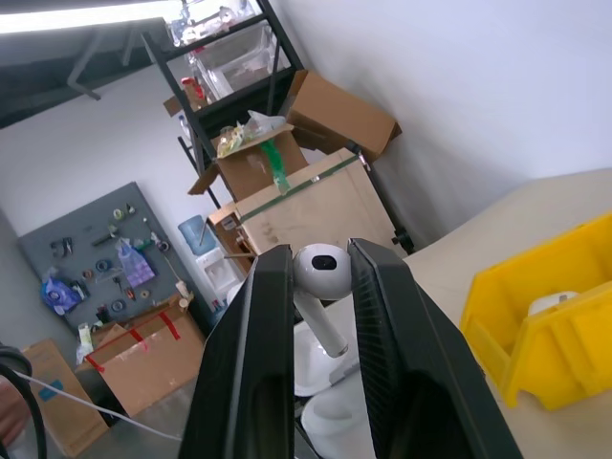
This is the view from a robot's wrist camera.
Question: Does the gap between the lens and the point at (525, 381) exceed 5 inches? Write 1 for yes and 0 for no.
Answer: 1

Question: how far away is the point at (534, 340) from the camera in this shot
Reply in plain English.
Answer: In this image, the depth of the point at (534, 340) is roughly 10.7 inches.

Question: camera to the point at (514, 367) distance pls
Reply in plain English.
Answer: The point at (514, 367) lies at roughly 11.0 inches from the camera.

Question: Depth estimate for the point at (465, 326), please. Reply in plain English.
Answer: The camera sees the point at (465, 326) at a depth of 14.8 inches.

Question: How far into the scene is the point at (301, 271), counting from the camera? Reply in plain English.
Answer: The z-distance from the camera to the point at (301, 271) is 3.9 inches.

